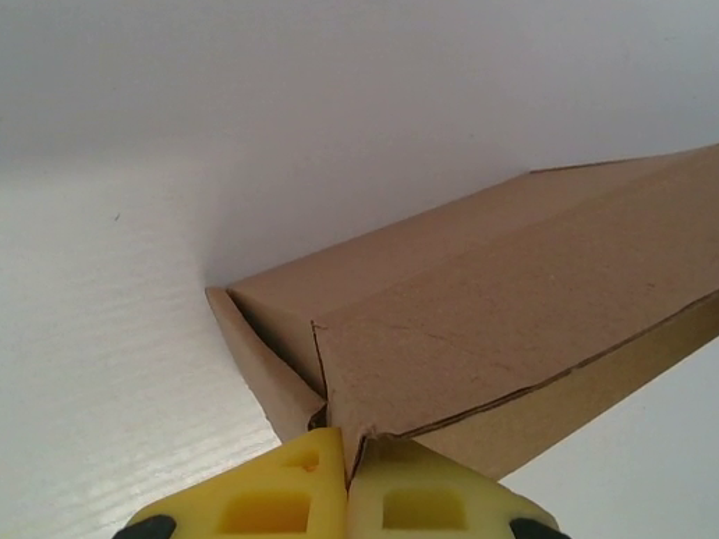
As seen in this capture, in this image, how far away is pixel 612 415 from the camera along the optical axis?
288 mm

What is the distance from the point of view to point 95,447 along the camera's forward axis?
0.185 metres

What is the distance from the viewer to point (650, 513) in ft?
1.013

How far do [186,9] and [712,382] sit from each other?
33.2 cm

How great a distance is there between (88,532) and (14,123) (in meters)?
0.140

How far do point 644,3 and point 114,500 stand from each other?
319mm

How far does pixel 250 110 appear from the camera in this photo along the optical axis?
0.637ft

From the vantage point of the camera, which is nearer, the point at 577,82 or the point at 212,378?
the point at 212,378

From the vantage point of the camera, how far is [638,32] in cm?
26.8

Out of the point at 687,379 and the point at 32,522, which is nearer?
the point at 32,522

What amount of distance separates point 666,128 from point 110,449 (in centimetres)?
29.5

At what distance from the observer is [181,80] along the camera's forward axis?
0.601ft

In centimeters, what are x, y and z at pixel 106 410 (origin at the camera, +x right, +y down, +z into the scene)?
(-8.7, 4.8, 18.5)

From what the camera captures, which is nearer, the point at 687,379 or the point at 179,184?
the point at 179,184

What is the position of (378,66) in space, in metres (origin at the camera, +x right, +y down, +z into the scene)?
(0.007, -0.080, 0.213)

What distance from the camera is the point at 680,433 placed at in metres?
0.312

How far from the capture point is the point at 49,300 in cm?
17.4
